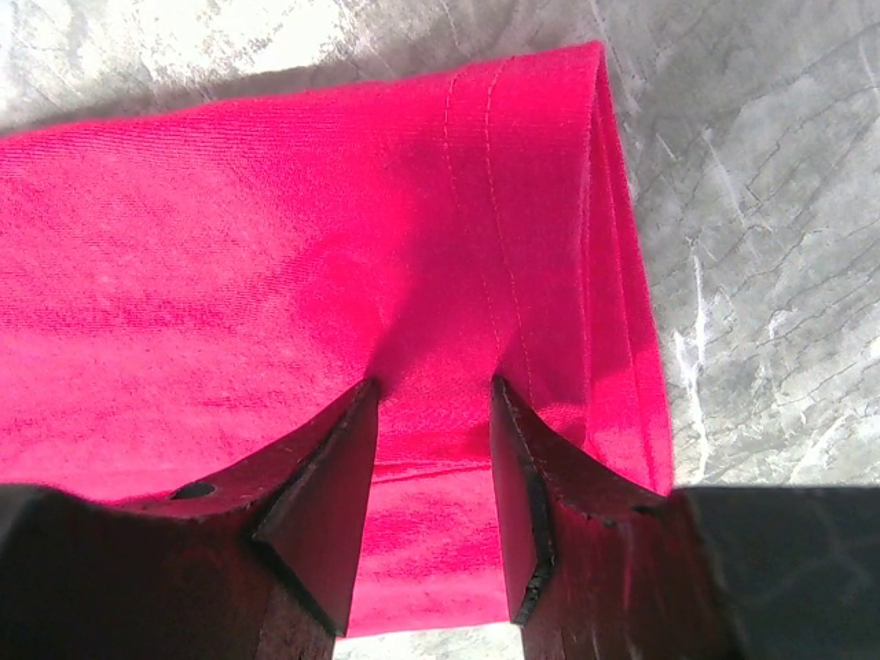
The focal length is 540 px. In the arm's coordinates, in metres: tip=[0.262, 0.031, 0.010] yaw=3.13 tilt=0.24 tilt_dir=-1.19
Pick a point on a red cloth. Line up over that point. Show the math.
Red cloth: at (212, 264)
Going straight down, the gripper lands at: (432, 390)
Gap right in the picture ≈ -0.052 m
Gap up in the picture ≈ 0.039 m
Picture right, in the arm's axes = (cos(yaw), sin(yaw)) = (cos(3.13), sin(3.13)) = (-1.000, 0.012)
Picture up, in the arm's axes = (-sin(yaw), cos(yaw)) = (-0.012, -1.000)
Move = gap right · picture right + gap up · picture up = -0.052 · (-1.000, 0.012) + 0.039 · (-0.012, -1.000) = (0.052, -0.040) m
Goal = tip + move = (0.262, 0.031) + (0.052, -0.040) = (0.314, -0.009) m
Length of the move = √(0.052² + (-0.040)²) = 0.066 m
Lined up before moving (within 0.02 m)? 0.066 ≥ 0.02, so no
